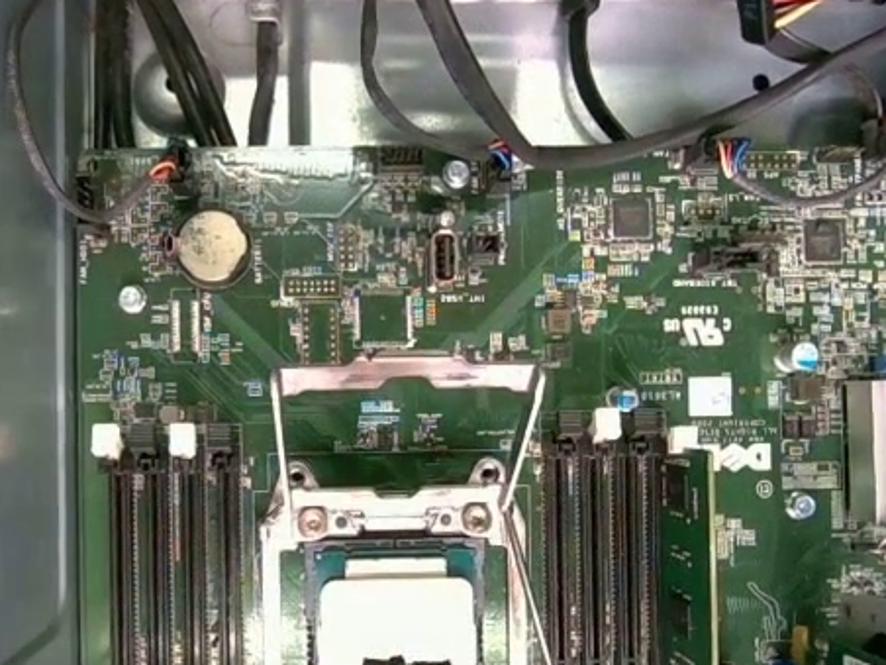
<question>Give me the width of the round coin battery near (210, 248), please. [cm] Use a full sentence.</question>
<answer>To grasp the round coin battery near (210, 248), the gripper must open about 2.3 cm.</answer>
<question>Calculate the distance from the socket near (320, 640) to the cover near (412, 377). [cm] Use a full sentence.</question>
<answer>The segment joining the socket near (320, 640) and the cover near (412, 377) has a length of 7.8 cm.</answer>
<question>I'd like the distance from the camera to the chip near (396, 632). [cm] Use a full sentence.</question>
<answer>The chip near (396, 632) lies at roughly 21.5 cm from the camera.</answer>
